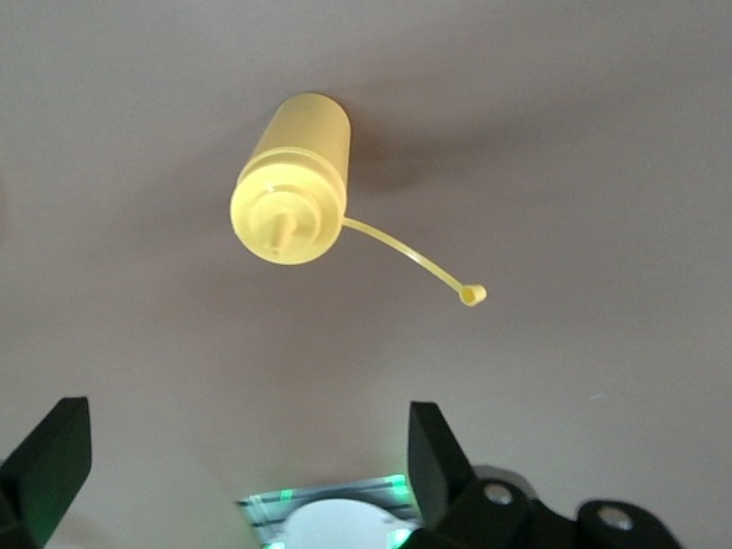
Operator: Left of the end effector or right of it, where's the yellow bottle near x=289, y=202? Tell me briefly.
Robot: I'm going with right.
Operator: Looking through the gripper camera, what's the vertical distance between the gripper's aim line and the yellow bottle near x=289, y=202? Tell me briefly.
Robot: 2.1 inches up in the wrist view.
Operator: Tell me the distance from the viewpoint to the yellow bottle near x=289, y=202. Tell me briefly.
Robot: About 11.1 inches from the camera.
